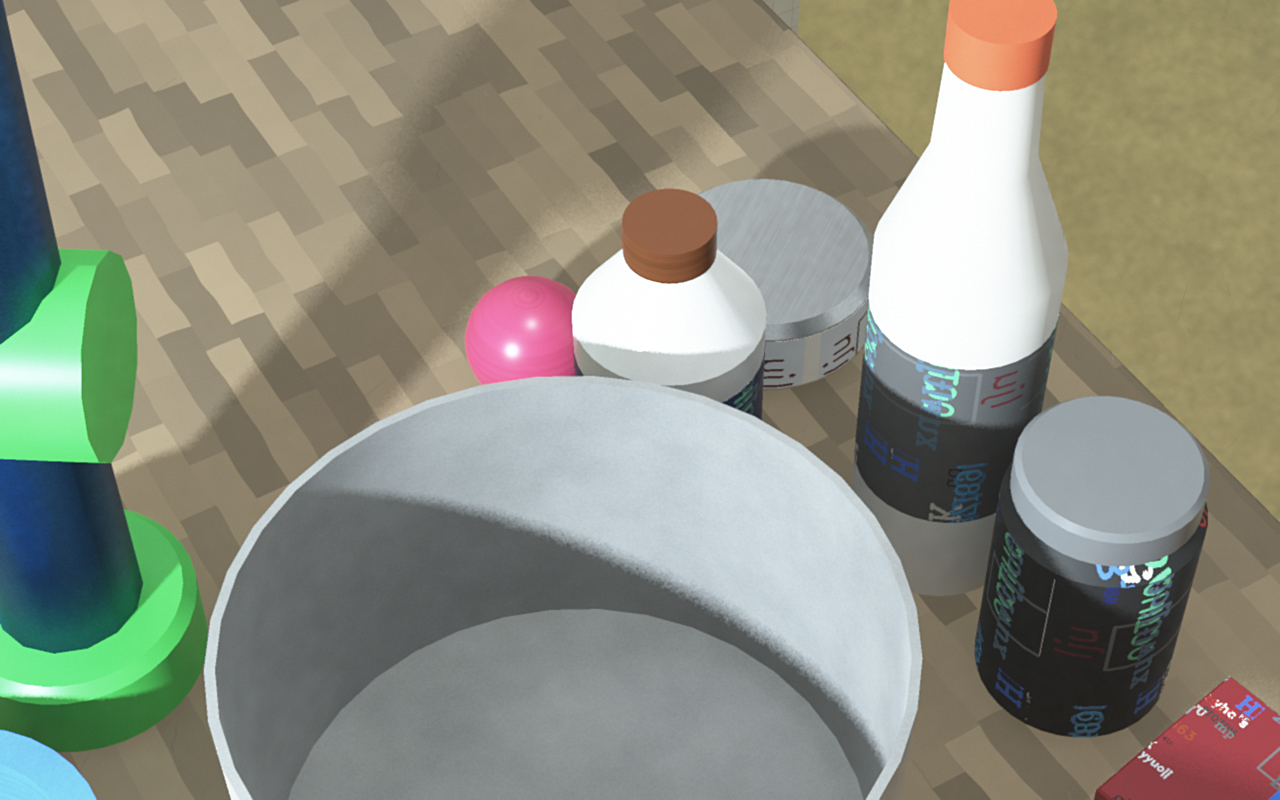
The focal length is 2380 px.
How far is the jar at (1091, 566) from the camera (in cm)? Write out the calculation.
Actual span ≈ 6.2 cm
Opposite edges: (991, 541), (1189, 591)
Span in pixels = √((1189 − 991)² + (591 − 541)²) = 204 px
Distance = focal length × actual span ÷ span in pixels = 2380 × 6.2 ÷ 204 = 72.3 cm
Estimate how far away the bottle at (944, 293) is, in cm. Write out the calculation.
Actual span ≈ 5.8 cm
Opposite edges: (870, 286), (1060, 304)
Span in pixels = √((1060 − 870)² + (304 − 286)²) = 191 px
Distance = focal length × actual span ÷ span in pixels = 2380 × 5.8 ÷ 191 = 72.3 cm
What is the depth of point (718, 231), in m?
0.888
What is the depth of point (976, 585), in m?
0.818
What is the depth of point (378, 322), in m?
0.907
